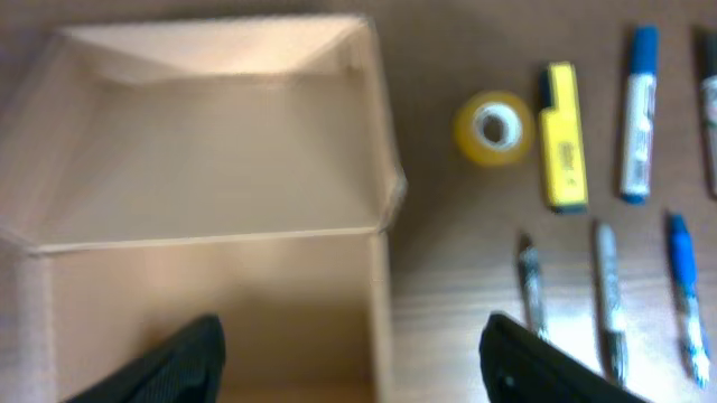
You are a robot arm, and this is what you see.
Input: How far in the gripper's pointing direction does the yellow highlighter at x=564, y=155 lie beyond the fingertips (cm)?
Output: 20.2
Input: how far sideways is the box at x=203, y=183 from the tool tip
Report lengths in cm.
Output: left 9.2
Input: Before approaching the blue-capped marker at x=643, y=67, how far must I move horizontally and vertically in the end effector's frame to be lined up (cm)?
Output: right 22.4, up 4.3
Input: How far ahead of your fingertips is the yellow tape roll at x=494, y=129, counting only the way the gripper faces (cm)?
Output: 22.3
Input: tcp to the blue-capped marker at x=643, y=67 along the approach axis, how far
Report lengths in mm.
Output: 232
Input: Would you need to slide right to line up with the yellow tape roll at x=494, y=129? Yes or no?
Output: yes
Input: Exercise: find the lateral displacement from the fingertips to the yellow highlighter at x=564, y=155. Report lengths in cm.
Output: right 16.1
